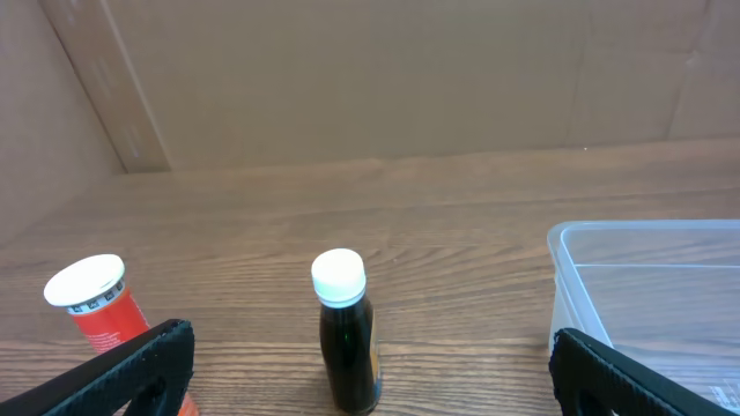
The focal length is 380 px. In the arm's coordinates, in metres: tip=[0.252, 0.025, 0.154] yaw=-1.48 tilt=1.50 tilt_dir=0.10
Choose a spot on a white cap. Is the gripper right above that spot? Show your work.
White cap: pixel (86, 279)
Spot straight below the gripper: below the picture
Error right in the picture: about -0.146 m
Error up in the picture: about 0.078 m
Picture right, in the arm's axes = (cos(yaw), sin(yaw)) = (cos(-1.48), sin(-1.48)) = (0.091, -0.996)
Picture up, in the arm's axes = (-sin(yaw), cos(yaw)) = (0.996, 0.091)
Move = error right * picture right + error up * picture up = -0.146 * (0.091, -0.996) + 0.078 * (0.996, 0.091) = (0.064, 0.153) m
Goal = tip + move = (0.252, 0.025) + (0.064, 0.153) = (0.316, 0.178) m
Distance to move = sqrt(0.064^2 + 0.153^2) = 0.166 m
Lined up (within 0.02 m)? 0.166 >= 0.02, so no
